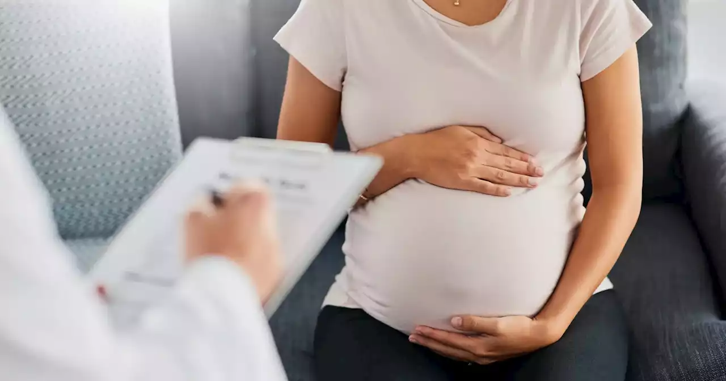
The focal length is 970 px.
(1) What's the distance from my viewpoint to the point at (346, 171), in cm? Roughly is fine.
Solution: 92
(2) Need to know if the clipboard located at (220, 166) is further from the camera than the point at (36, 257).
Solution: Yes.
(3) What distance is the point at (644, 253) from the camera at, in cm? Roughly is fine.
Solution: 128
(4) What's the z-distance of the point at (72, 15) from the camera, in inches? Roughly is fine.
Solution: 50
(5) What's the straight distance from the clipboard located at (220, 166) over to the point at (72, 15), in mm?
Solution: 481
